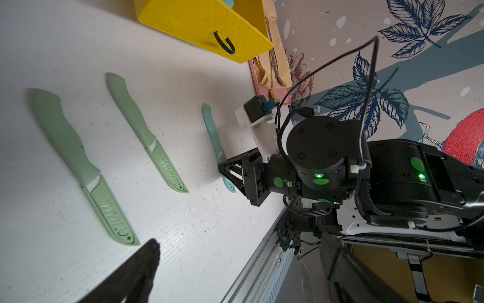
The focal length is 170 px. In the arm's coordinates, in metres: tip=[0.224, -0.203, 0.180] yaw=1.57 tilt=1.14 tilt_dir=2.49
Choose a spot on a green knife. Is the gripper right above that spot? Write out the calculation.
Green knife: pixel (116, 83)
Where the gripper would land: (123, 228)
Gap right in the image ≈ -0.041 m
Gap up in the image ≈ 0.155 m
Image right, in the arm's axes = (cos(yaw), sin(yaw)) = (cos(1.57), sin(1.57)) = (0.001, 1.000)
Image up, in the arm's axes = (-sin(yaw), cos(yaw)) = (-1.000, 0.001)
Move = gap right · image right + gap up · image up = -0.041 · (0.001, 1.000) + 0.155 · (-1.000, 0.001) = (-0.155, -0.041) m
Goal = tip + move = (0.224, -0.203) + (-0.155, -0.041) = (0.069, -0.244) m
Length of the move = √((-0.155)² + (-0.041)²) = 0.160 m
Lined up (within 0.02 m)? 0.160 ≥ 0.02, so no
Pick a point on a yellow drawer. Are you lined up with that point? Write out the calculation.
Yellow drawer: pixel (194, 20)
Where the gripper would land: (123, 228)
Gap right in the image ≈ -0.013 m (as if seen from straight overhead; perspective puts the point's pixel right of the landing spot)
Gap up in the image ≈ 0.198 m
Image right, in the arm's axes = (cos(yaw), sin(yaw)) = (cos(1.57), sin(1.57)) = (0.001, 1.000)
Image up, in the arm's axes = (-sin(yaw), cos(yaw)) = (-1.000, 0.001)
Move = gap right · image right + gap up · image up = -0.013 · (0.001, 1.000) + 0.198 · (-1.000, 0.001) = (-0.198, -0.013) m
Goal = tip + move = (0.224, -0.203) + (-0.198, -0.013) = (0.026, -0.216) m
Length of the move = √((-0.198)² + (-0.013)²) = 0.198 m
Lined up (within 0.02 m)? 0.198 ≥ 0.02, so no
